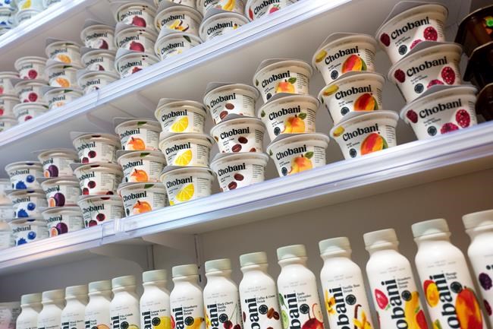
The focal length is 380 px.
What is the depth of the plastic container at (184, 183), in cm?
64.6
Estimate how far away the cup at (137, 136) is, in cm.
71.8
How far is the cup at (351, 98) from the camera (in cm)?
54.2
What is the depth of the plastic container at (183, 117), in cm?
67.4
